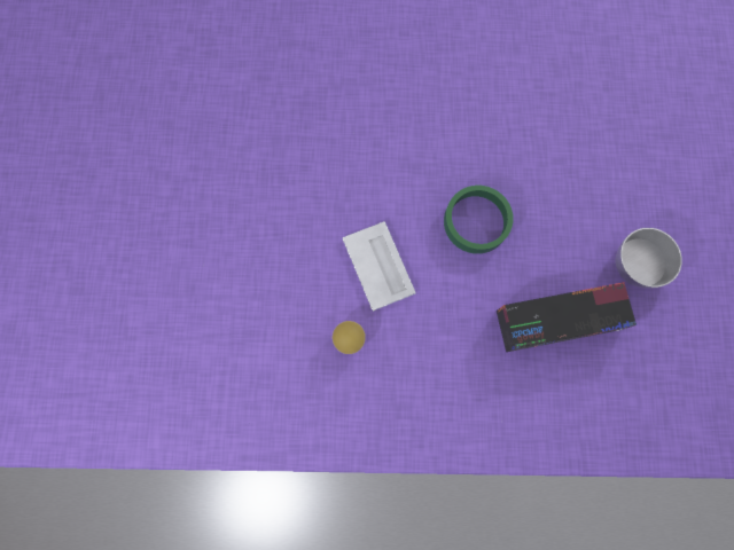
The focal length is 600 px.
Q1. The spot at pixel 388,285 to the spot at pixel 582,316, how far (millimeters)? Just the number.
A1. 251

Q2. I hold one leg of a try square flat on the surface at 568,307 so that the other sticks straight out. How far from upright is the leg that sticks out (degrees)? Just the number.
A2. 0

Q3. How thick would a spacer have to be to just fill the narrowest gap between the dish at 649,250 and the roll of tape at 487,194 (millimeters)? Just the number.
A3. 145

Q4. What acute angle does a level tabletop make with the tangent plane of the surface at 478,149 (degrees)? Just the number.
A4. 0

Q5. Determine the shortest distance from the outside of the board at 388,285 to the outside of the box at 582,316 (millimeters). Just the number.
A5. 110

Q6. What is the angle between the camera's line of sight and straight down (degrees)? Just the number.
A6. 13

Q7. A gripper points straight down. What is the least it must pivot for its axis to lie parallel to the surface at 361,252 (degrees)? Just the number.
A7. 90

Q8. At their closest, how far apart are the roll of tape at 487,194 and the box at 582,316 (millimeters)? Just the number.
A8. 81

